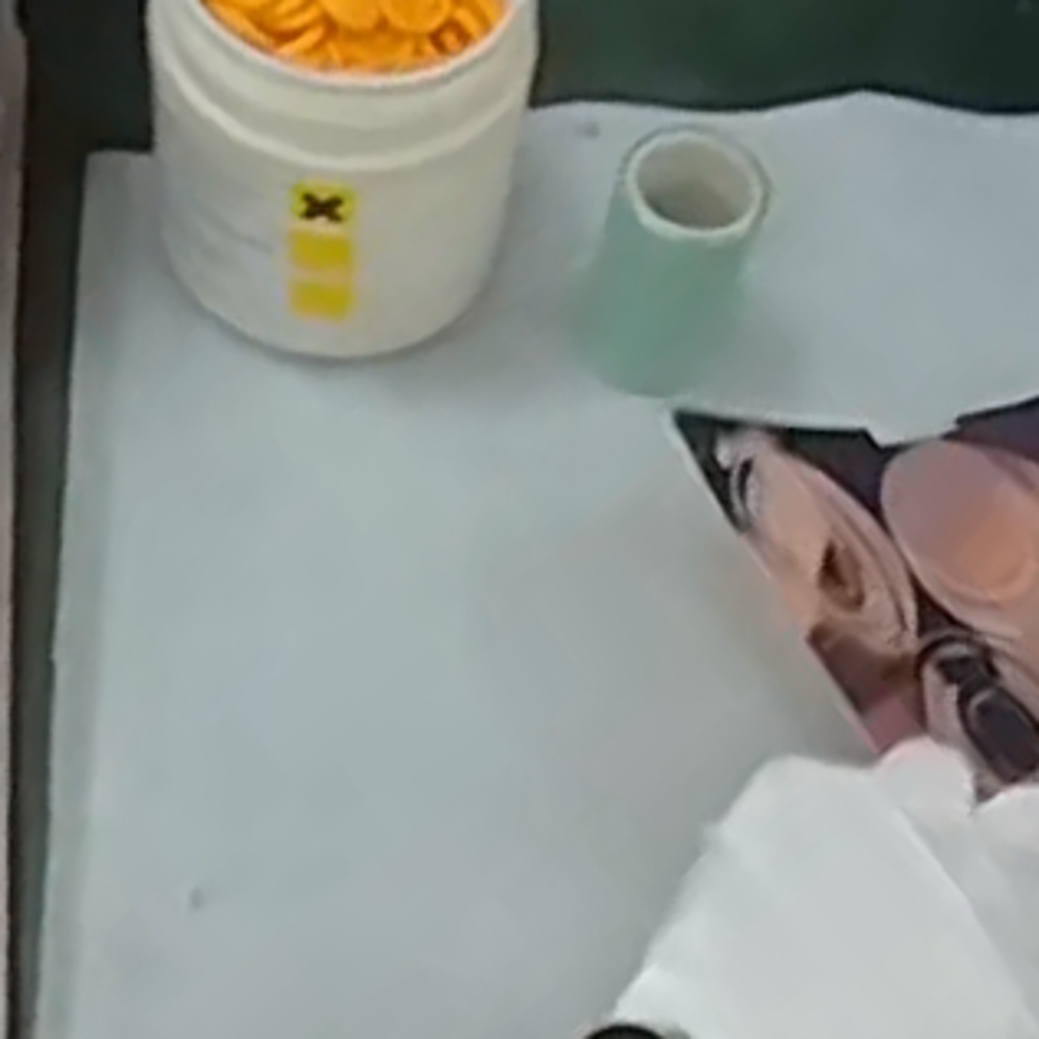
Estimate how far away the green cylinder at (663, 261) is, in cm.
51.7
